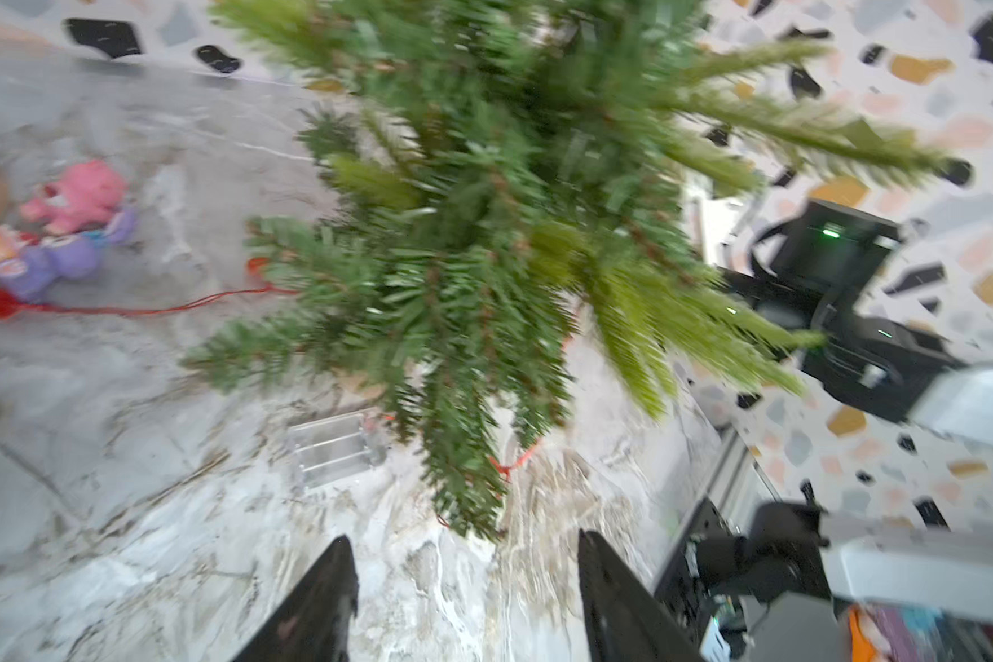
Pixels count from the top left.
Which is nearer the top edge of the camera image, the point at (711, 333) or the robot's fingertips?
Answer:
The point at (711, 333) is closer to the top edge than the robot's fingertips.
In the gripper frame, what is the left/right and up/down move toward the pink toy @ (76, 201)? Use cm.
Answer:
Shift 29.3cm to the left and 4.6cm up.
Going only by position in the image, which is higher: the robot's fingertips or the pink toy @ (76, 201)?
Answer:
In the image, the pink toy @ (76, 201) appears higher than the robot's fingertips.
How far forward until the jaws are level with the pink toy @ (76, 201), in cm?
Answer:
It's 23.3cm.
